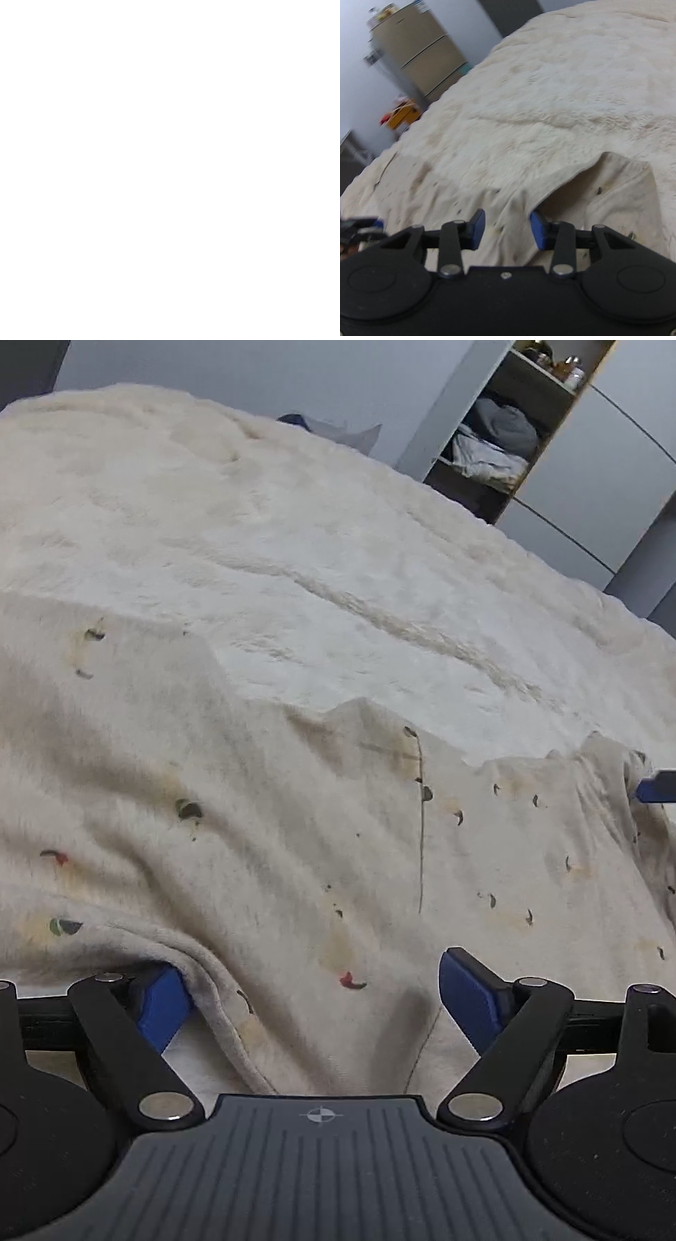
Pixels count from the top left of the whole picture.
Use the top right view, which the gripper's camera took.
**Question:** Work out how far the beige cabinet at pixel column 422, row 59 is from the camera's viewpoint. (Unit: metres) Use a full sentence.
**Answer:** Relative to the camera, the beige cabinet at pixel column 422, row 59 sits at a depth of 0.956 m.

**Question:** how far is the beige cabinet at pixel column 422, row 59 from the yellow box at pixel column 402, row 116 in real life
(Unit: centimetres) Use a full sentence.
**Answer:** As the crow flies, the yellow box at pixel column 402, row 116 to the beige cabinet at pixel column 422, row 59 is 37.3 cm.

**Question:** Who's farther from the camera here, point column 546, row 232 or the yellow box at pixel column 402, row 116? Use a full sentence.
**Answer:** In terms of distance to the camera, between point column 546, row 232 and the yellow box at pixel column 402, row 116 the larger belongs to the yellow box at pixel column 402, row 116.

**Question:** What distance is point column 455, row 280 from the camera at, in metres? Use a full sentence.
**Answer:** In camera coordinates, point column 455, row 280 has a depth of 0.049 m.

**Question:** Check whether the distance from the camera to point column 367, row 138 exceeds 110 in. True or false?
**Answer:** false

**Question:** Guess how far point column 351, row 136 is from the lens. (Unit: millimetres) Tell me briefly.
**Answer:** Point column 351, row 136 is at a depth of 1132 mm.

